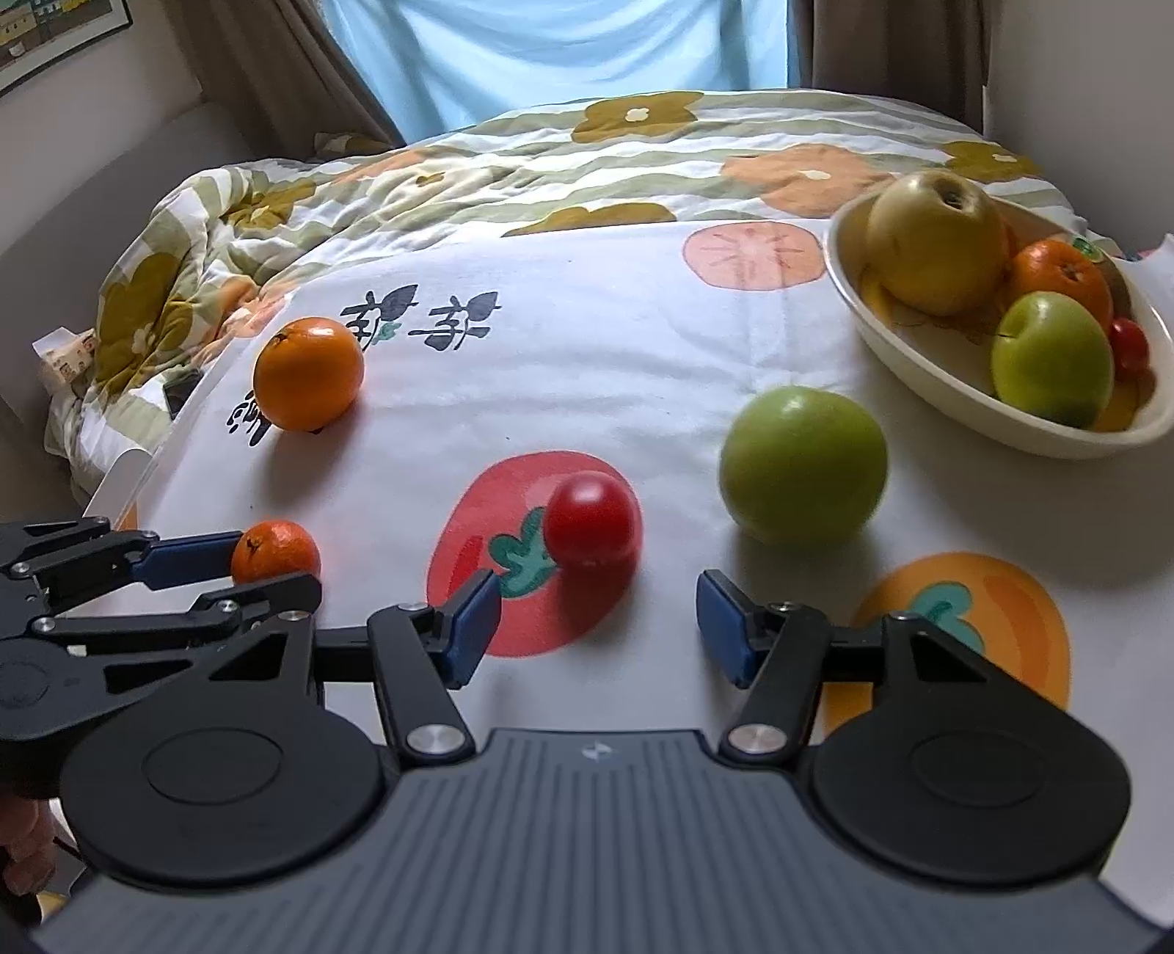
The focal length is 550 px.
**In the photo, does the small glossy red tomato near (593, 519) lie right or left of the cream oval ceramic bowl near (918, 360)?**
left

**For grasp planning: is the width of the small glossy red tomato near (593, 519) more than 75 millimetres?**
no

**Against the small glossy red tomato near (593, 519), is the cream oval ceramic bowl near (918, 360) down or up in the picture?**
up

